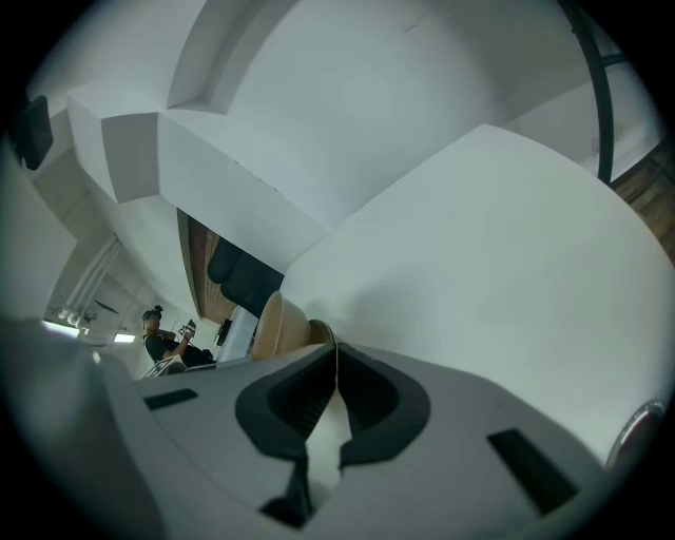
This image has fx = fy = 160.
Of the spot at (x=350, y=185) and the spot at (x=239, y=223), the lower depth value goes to the spot at (x=350, y=185).
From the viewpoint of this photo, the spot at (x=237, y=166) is 15 in away.
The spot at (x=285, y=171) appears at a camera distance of 15 in.
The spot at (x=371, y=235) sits 12 in from the camera.
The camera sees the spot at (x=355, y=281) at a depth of 11 in.
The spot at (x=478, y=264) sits 5 in from the camera.
